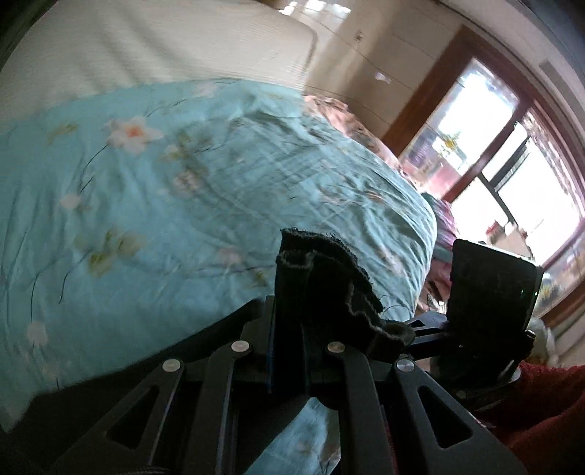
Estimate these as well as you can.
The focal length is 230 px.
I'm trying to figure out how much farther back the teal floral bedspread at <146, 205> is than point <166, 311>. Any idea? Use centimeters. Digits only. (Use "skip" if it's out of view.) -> 6.6
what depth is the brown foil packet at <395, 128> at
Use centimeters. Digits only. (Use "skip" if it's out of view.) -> skip
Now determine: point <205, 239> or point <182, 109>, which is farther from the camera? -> point <182, 109>
